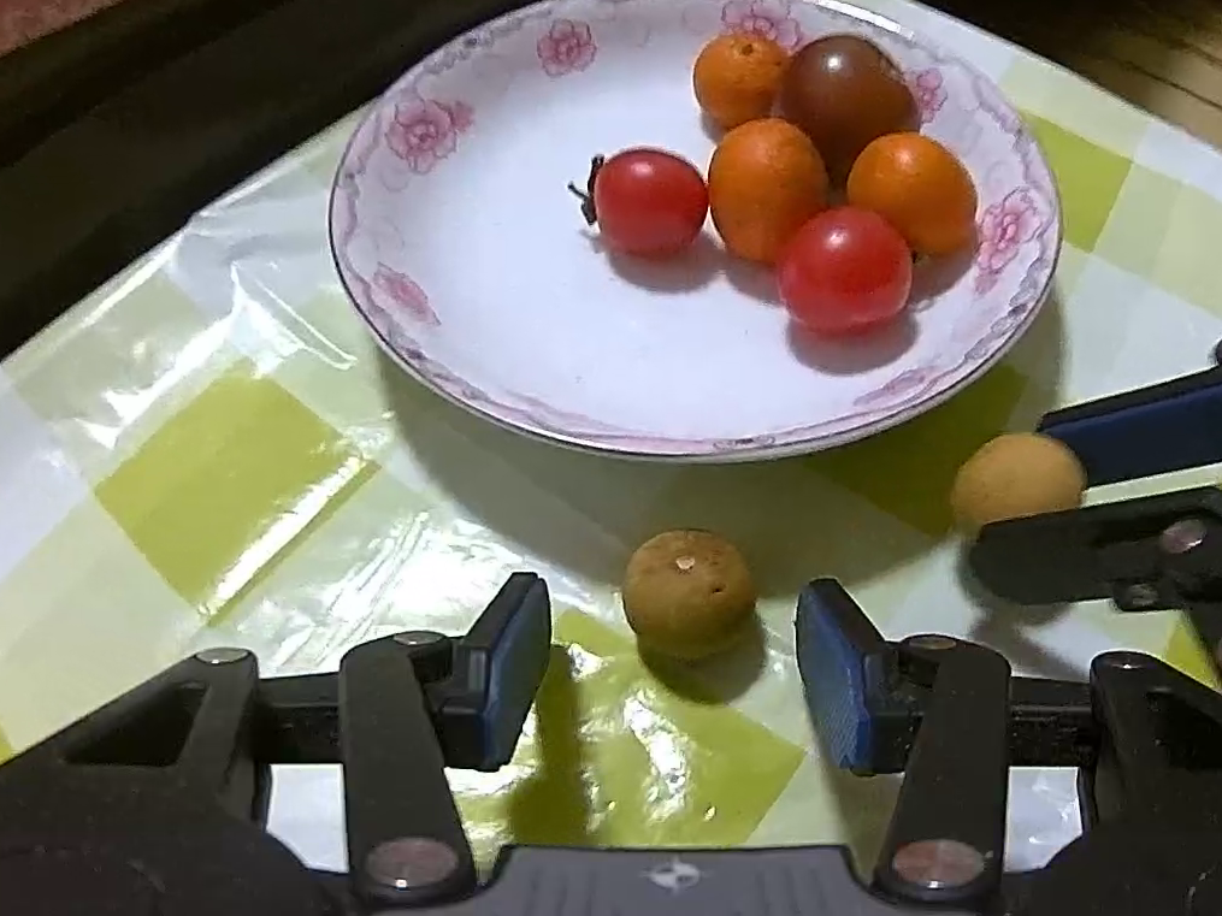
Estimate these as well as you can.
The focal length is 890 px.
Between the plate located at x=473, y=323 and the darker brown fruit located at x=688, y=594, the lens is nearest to the darker brown fruit.
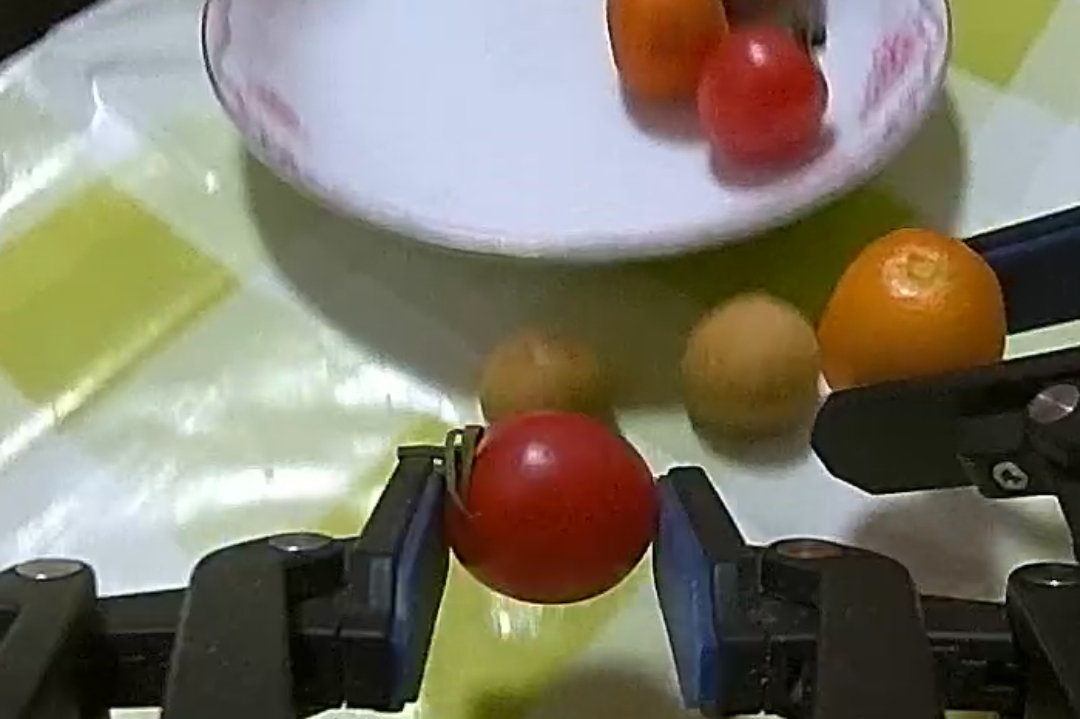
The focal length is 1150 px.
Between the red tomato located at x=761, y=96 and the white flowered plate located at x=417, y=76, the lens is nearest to the red tomato.
